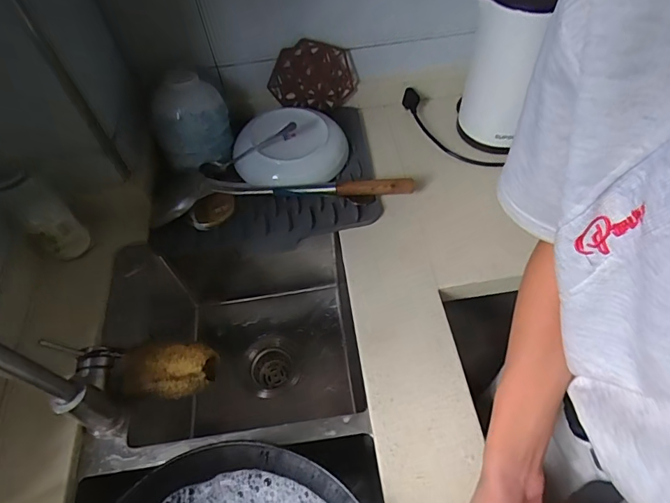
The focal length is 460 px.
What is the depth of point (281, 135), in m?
0.714
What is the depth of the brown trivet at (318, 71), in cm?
79.2
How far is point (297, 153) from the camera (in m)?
0.724
